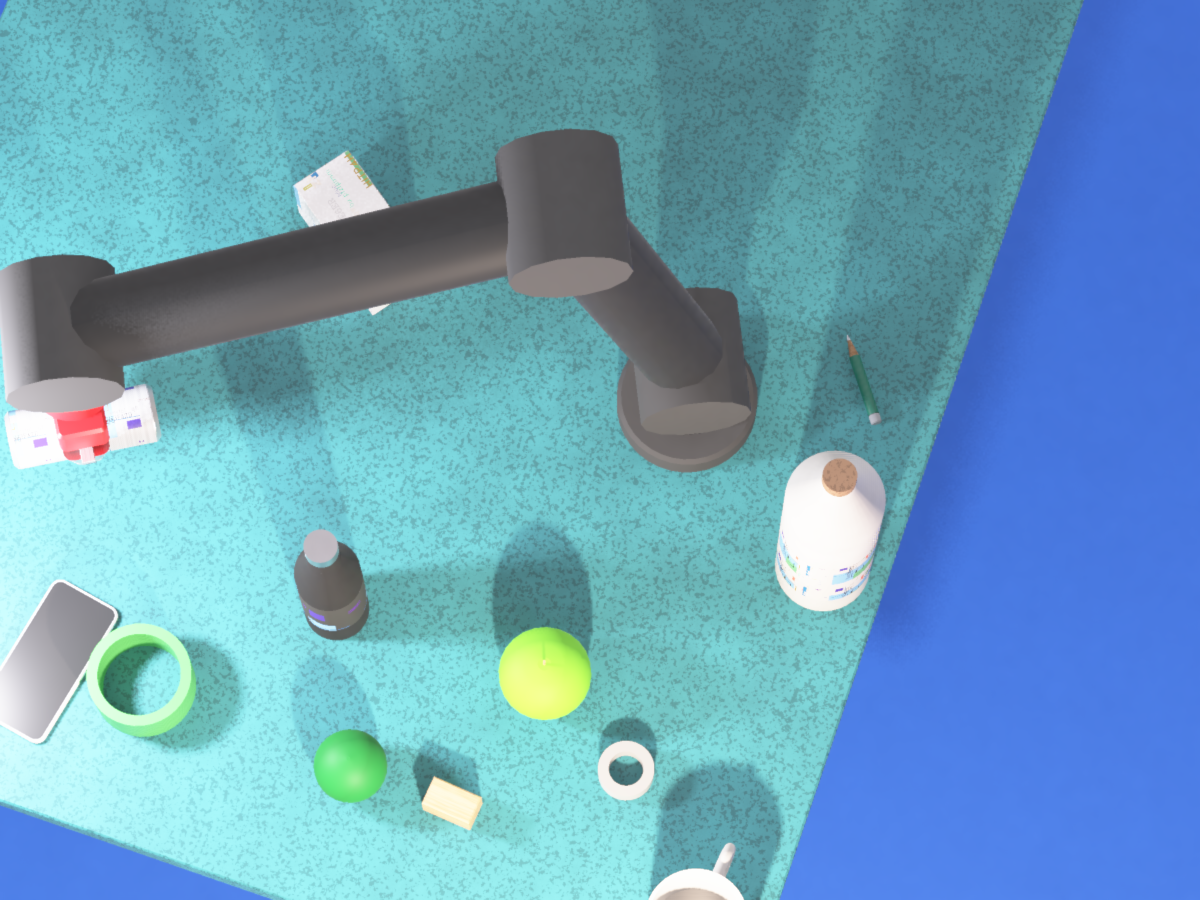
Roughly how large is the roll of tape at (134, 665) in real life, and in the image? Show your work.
True size ≈ 10.3 cm
Edges: (116, 629), (166, 730)
Size in pixels = √((166 − 116)² + (730 − 629)²) = 113 px
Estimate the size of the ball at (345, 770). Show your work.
True size ≈ 6.5 cm
Edges: (324, 791), (376, 740)
Size in pixels = √((376 − 324)² + (791 − 740)²) = 73 px
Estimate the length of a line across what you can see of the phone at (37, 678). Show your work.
True size ≈ 14.4 cm
Edges: (7, 728), (89, 594)
Size in pixels = √((89 − 7)² + (728 − 594)²) = 157 px
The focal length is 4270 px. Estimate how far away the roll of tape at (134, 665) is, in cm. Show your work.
Depth = focal length × true size ÷ size in pixels = 4270 × 10.3 ÷ 113 = 389.2 cm
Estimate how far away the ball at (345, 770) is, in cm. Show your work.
Depth = focal length × true size ÷ size in pixels = 4270 × 6.5 ÷ 73 = 380.2 cm
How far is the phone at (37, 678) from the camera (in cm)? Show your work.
Depth = focal length × true size ÷ size in pixels = 4270 × 14.4 ÷ 157 = 391.6 cm
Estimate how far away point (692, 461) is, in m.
3.946
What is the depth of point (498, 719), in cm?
391.4
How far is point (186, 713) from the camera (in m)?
3.913
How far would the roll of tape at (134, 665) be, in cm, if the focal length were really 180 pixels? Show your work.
Depth = focal length × true size ÷ size in pixels = 180 × 10.3 ÷ 113 = 16.4 cm
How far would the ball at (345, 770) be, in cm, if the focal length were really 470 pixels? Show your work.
Depth = focal length × true size ÷ size in pixels = 470 × 6.5 ÷ 73 = 41.8 cm
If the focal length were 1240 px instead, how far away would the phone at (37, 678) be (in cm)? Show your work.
Depth = focal length × true size ÷ size in pixels = 1240 × 14.4 ÷ 157 = 113.7 cm
